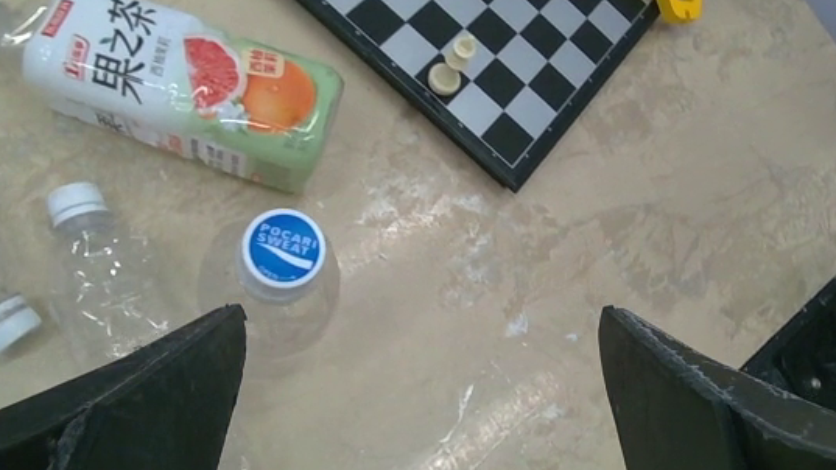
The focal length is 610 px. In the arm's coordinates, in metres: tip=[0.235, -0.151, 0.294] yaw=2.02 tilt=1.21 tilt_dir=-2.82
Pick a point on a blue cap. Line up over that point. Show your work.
Blue cap: pixel (284, 252)
Spot straight below the gripper: (303, 391)
Gap right in the picture ≈ -0.030 m
Gap up in the picture ≈ 0.034 m
Picture right, in the arm's axes = (cos(yaw), sin(yaw)) = (cos(2.02), sin(2.02)) = (-0.434, 0.901)
Picture up, in the arm's axes = (-sin(yaw), cos(yaw)) = (-0.901, -0.434)
Move = gap right × picture right + gap up × picture up = -0.030 × (-0.434, 0.901) + 0.034 × (-0.901, -0.434) = (-0.018, -0.042) m
Target = tip + move = (0.235, -0.151) + (-0.018, -0.042) = (0.217, -0.193) m
Distance to move = √((-0.018)² + (-0.042)²) = 0.046 m
Already lined up (within 0.02 m)? 0.046 ≥ 0.02, so no
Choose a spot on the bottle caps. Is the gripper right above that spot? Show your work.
Bottle caps: pixel (75, 204)
Spot straight below the gripper: (303, 391)
Gap right in the picture ≈ -0.145 m
Gap up in the picture ≈ 0.102 m
Picture right, in the arm's axes = (cos(yaw), sin(yaw)) = (cos(2.02), sin(2.02)) = (-0.434, 0.901)
Picture up, in the arm's axes = (-sin(yaw), cos(yaw)) = (-0.901, -0.434)
Move = gap right × picture right + gap up × picture up = -0.145 × (-0.434, 0.901) + 0.102 × (-0.901, -0.434) = (-0.029, -0.175) m
Target = tip + move = (0.235, -0.151) + (-0.029, -0.175) = (0.206, -0.326) m
Distance to move = √((-0.029)² + (-0.175)²) = 0.177 m
Lined up (within 0.02 m)? 0.177 ≥ 0.02, so no
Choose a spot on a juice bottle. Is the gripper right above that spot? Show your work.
Juice bottle: pixel (178, 86)
Spot straight below the gripper: (303, 391)
Gap right in the picture ≈ -0.094 m
Gap up in the picture ≈ 0.165 m
Picture right, in the arm's axes = (cos(yaw), sin(yaw)) = (cos(2.02), sin(2.02)) = (-0.434, 0.901)
Picture up, in the arm's axes = (-sin(yaw), cos(yaw)) = (-0.901, -0.434)
Move = gap right × picture right + gap up × picture up = -0.094 × (-0.434, 0.901) + 0.165 × (-0.901, -0.434) = (-0.108, -0.156) m
Target = tip + move = (0.235, -0.151) + (-0.108, -0.156) = (0.127, -0.307) m
Distance to move = √((-0.108)² + (-0.156)²) = 0.190 m
Lined up (within 0.02 m)? 0.190 ≥ 0.02, so no
